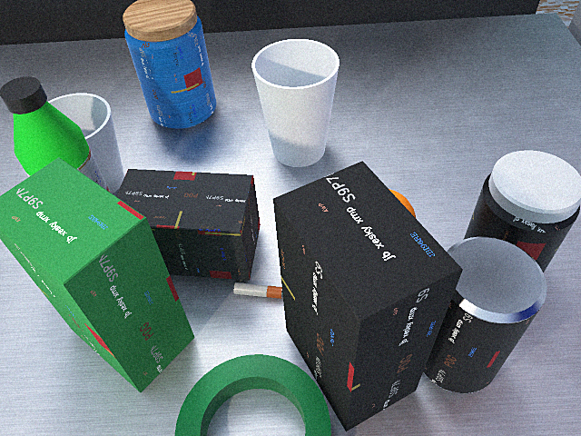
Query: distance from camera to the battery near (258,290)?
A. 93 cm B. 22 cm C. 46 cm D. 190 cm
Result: C
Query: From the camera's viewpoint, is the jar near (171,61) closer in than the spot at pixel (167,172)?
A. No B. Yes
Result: A
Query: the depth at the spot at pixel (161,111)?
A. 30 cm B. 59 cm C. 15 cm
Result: B
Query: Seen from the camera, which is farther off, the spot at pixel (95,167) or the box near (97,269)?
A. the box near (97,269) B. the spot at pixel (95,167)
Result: B
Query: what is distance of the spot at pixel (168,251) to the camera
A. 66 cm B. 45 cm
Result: B
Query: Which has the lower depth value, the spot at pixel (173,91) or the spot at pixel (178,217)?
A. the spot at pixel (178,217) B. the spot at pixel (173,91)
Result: A
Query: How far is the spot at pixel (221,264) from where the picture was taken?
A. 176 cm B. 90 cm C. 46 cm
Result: C
